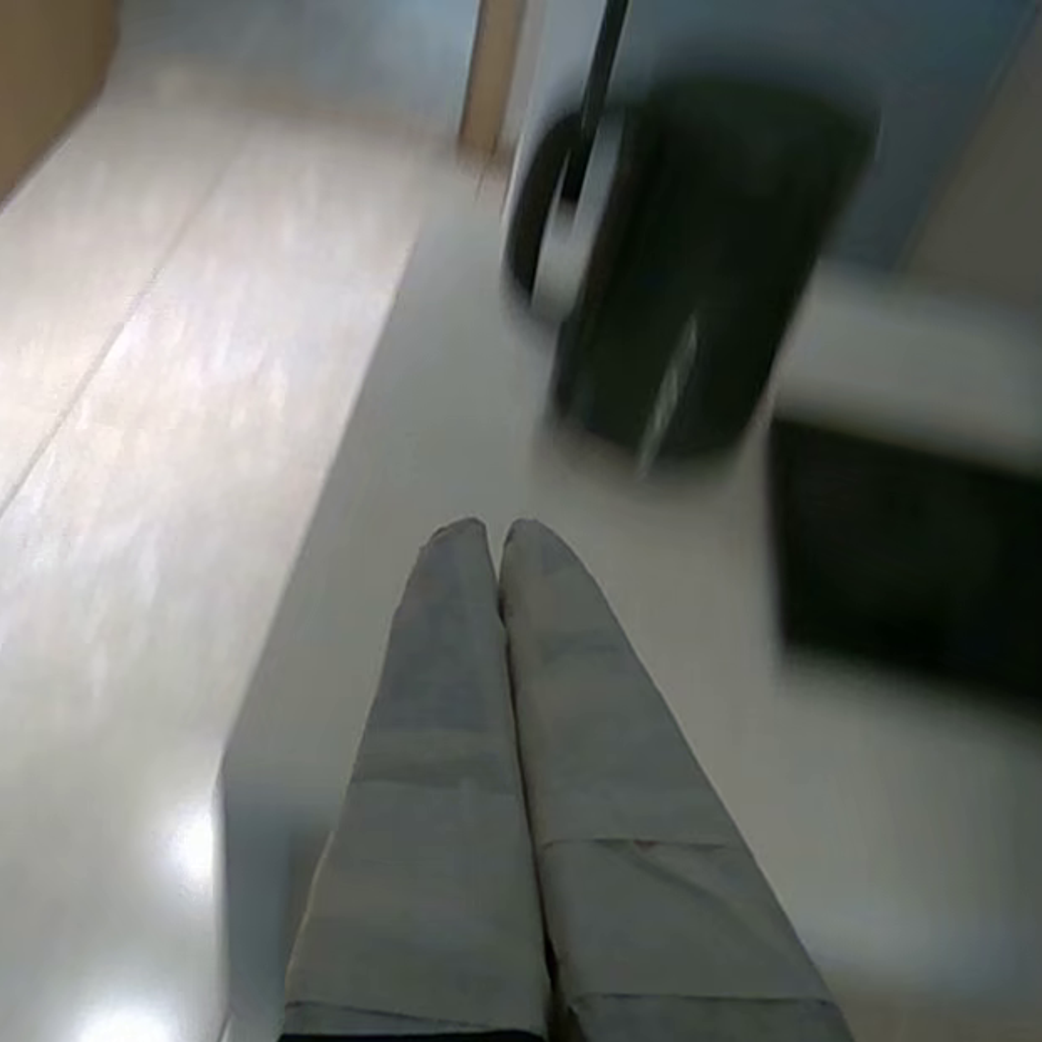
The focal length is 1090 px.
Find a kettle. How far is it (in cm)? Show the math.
Pixel: (737, 153)
Edges: (600, 437), (758, 82)
Size in the image = sqrt((758 - 600)**2 + (437 - 82)**2) = 389 px
Real size ~ 21.5 cm
Distance from the camera = focal length * real size / size in the image = 1090 * 21.5 / 389 = 60.2 cm
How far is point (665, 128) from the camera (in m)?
0.566
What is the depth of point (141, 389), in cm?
207.0
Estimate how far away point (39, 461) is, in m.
1.917
